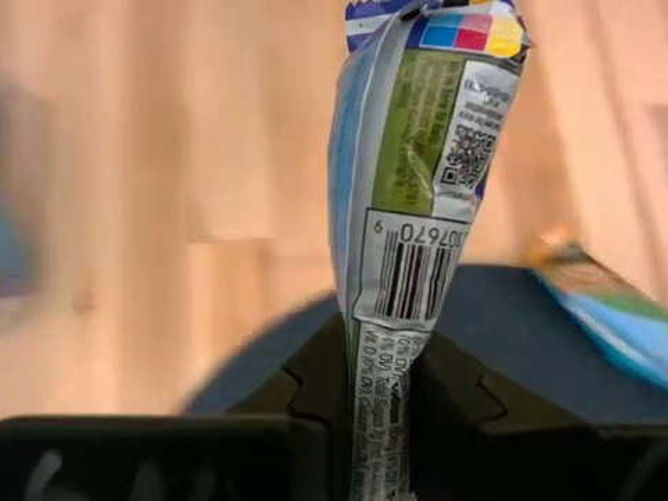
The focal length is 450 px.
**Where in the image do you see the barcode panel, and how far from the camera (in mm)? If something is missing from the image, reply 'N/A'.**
(412, 274), 71mm

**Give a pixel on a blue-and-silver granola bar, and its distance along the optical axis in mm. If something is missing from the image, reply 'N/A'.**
(420, 167), 69mm

